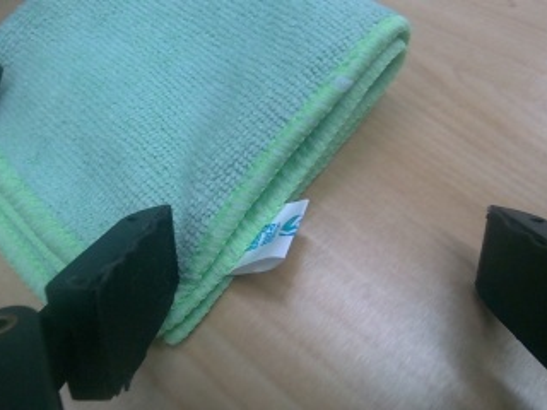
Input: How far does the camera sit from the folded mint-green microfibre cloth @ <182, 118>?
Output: 10.1 cm
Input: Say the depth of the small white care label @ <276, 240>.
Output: 8.8 cm
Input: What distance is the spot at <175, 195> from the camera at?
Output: 9.4 cm
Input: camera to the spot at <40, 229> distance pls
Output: 10.5 cm
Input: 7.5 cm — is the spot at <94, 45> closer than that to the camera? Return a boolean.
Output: false
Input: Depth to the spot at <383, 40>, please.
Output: 9.1 cm
